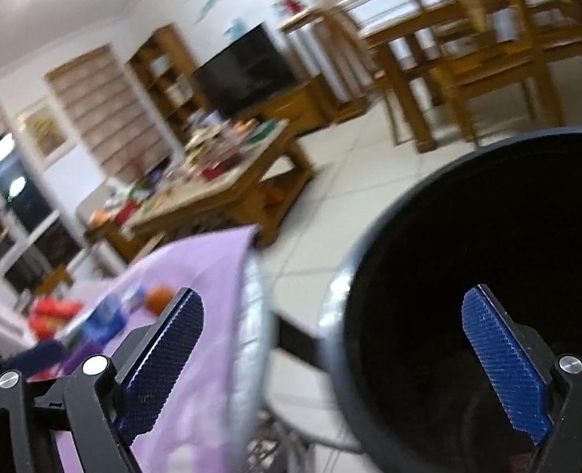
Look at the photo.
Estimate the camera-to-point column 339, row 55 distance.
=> 302 cm.
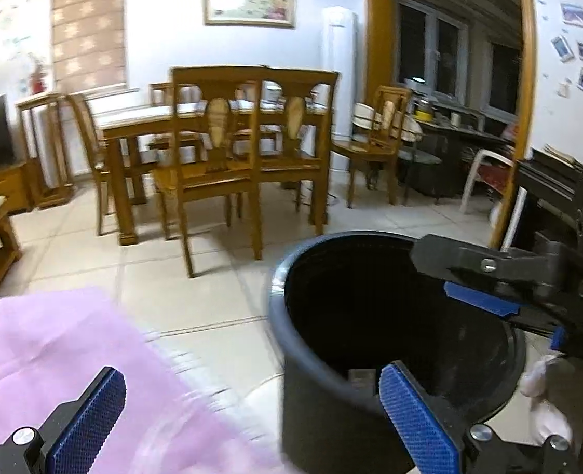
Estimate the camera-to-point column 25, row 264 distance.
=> 159 cm.
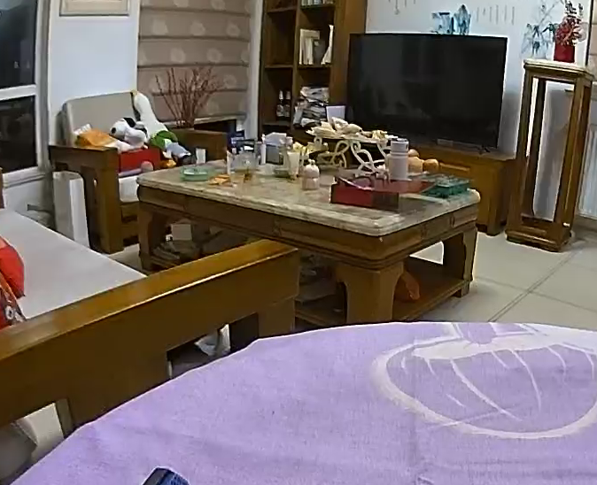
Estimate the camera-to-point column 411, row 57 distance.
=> 360 cm.
